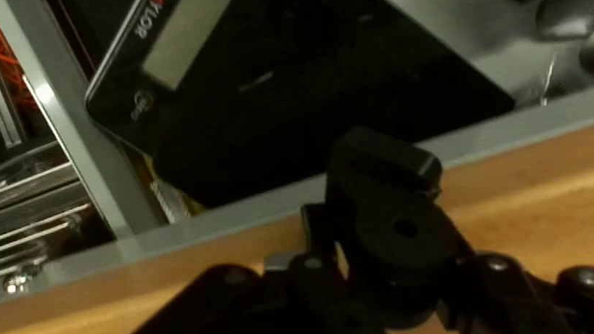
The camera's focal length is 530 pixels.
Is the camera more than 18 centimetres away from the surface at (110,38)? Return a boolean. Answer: True
